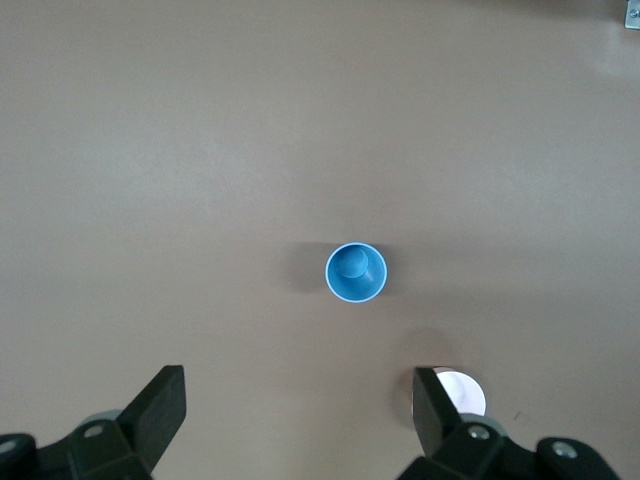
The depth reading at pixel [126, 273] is 63.3 centimetres.
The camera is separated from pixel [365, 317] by 64.7 centimetres.
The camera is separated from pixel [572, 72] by 60.8 centimetres.
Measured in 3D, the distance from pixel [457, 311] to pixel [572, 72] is 42.2 centimetres.
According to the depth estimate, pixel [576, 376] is 66.2 centimetres from the camera.
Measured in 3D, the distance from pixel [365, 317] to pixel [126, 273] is 40.0 centimetres.
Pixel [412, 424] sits 66.8 centimetres from the camera.
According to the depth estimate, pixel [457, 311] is 64.7 centimetres from the camera.
